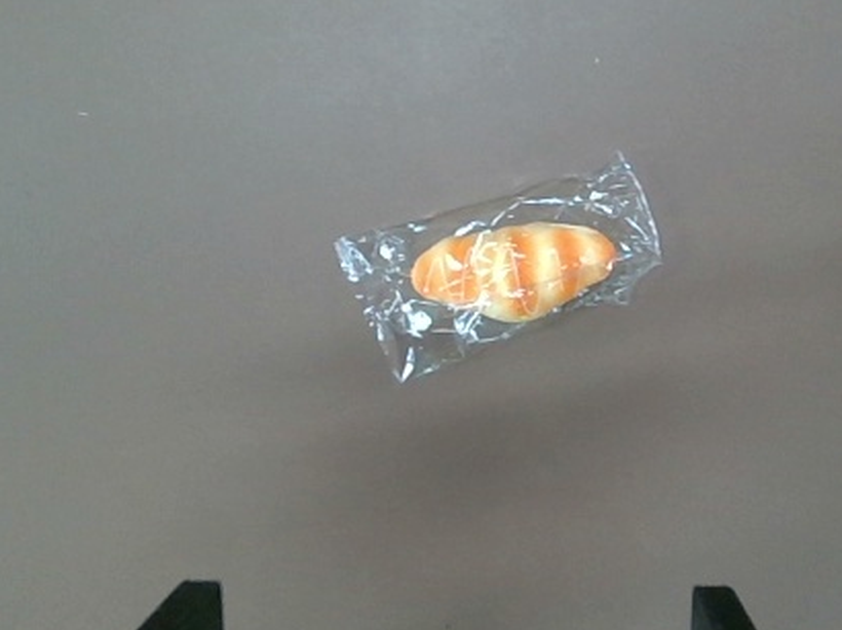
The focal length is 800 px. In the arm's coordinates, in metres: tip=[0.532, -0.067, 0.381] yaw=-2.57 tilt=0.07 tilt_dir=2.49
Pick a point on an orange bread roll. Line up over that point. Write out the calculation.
Orange bread roll: at (512, 271)
Where the gripper would land: (475, 263)
Offset right in the image ≈ 0.023 m
Offset up in the image ≈ -0.004 m
Image right, in the arm's axes = (cos(yaw), sin(yaw)) = (cos(-2.57), sin(-2.57)) = (-0.841, -0.541)
Image up, in the arm's axes = (-sin(yaw), cos(yaw)) = (0.541, -0.841)
Move = offset right * image right + offset up * image up = 0.023 * (-0.841, -0.541) + (-0.004) * (0.541, -0.841) = (-0.022, -0.009) m
Goal = tip + move = (0.532, -0.067) + (-0.022, -0.009) = (0.510, -0.076) m
Distance to move = sqrt((-0.022)^2 + (-0.009)^2) = 0.024 m
Lined up before moving (within 0.02 m)? 0.024 >= 0.02, so no
